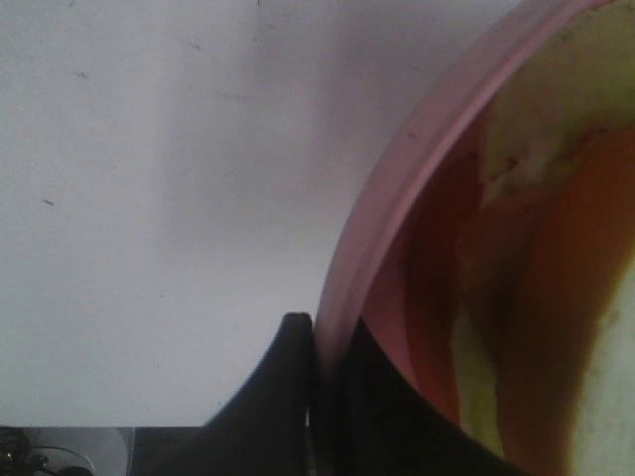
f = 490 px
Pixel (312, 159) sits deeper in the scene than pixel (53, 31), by four centimetres.
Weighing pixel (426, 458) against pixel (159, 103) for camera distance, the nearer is pixel (426, 458).
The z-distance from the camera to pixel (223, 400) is twenty-five centimetres.
